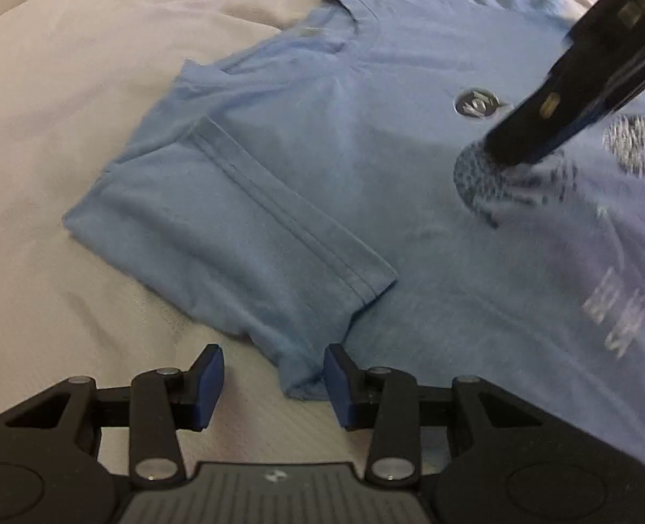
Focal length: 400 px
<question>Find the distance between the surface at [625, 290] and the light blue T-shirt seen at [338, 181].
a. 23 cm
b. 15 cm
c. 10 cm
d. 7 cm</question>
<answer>b</answer>
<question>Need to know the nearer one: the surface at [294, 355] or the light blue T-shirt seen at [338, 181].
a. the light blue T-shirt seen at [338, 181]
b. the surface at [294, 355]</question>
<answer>b</answer>
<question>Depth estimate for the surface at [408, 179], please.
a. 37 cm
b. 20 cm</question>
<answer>b</answer>
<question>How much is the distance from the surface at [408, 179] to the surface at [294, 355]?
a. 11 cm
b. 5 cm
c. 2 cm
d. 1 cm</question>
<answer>a</answer>
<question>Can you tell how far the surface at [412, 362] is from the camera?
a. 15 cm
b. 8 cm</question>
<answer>a</answer>
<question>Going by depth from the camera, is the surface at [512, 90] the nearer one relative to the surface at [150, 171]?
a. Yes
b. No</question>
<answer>b</answer>
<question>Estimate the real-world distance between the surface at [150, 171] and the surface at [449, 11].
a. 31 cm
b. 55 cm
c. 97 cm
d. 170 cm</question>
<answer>a</answer>
